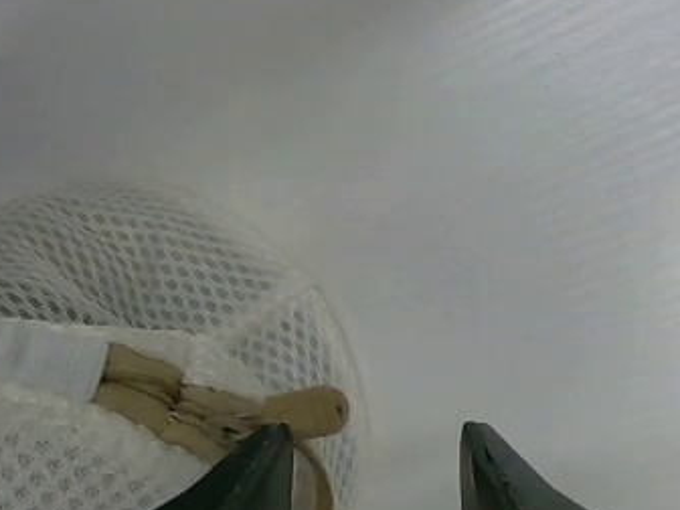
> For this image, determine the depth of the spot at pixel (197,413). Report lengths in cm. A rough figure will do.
It's roughly 16 cm from the lens.
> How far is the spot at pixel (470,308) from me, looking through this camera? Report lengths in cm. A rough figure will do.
It's about 24 cm away.
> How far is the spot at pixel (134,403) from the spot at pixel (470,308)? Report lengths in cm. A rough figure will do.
Close to 11 cm.
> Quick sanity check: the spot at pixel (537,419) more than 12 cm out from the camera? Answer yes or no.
yes
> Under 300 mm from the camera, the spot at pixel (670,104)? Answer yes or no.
yes
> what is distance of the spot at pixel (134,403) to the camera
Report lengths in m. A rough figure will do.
Around 0.16 m.
